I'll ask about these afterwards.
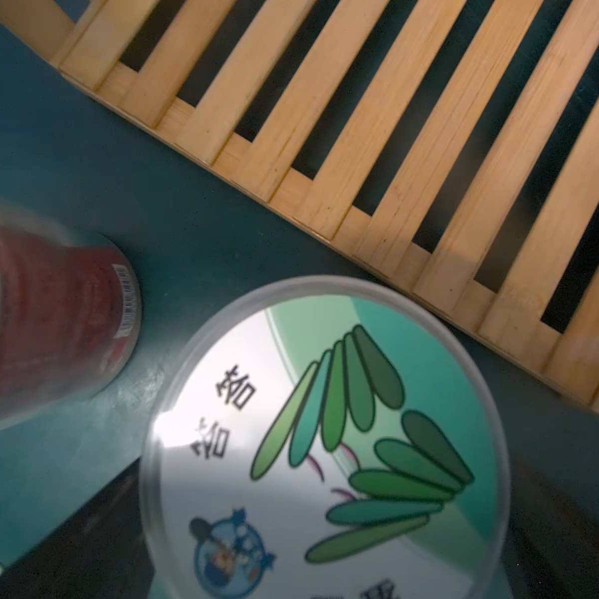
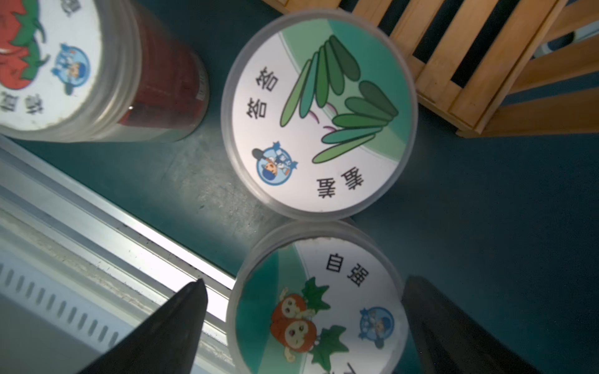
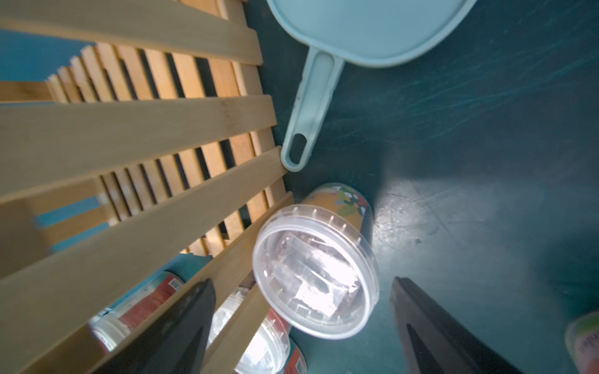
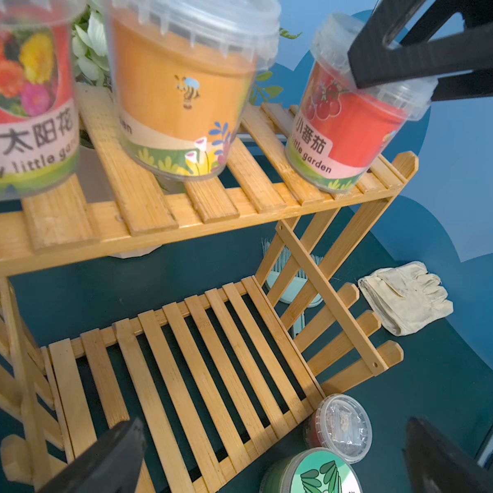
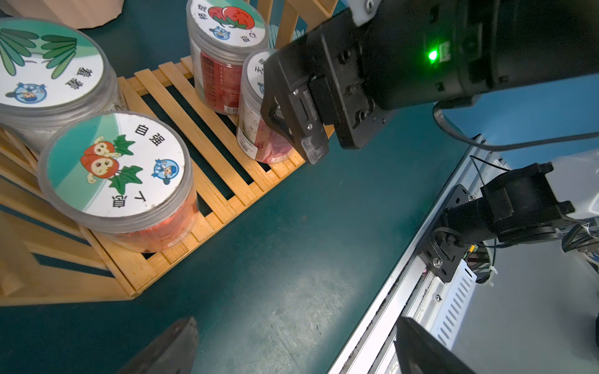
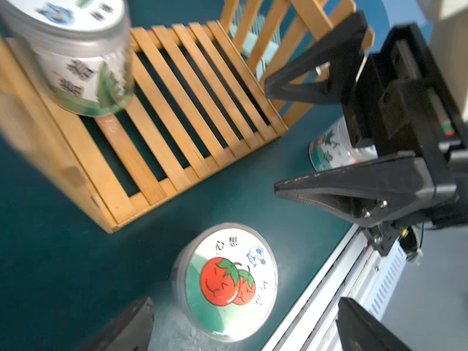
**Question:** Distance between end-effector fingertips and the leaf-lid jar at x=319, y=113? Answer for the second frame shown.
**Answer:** 7.6 cm.

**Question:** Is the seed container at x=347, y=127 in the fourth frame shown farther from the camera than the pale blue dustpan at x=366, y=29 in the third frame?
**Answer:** Yes.

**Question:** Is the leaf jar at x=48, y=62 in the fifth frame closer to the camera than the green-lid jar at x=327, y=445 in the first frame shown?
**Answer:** No.

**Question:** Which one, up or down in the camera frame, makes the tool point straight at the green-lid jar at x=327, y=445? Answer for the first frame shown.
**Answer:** Up.

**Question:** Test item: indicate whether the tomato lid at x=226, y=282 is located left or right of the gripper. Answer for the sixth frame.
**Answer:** Left.

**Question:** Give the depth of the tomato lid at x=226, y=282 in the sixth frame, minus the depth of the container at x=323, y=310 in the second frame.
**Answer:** 5.9 cm.

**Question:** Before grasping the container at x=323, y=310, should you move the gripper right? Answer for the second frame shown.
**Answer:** Yes.

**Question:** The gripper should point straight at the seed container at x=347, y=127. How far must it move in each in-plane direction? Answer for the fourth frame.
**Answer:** Right: 3.9 cm / up: 8.4 cm.

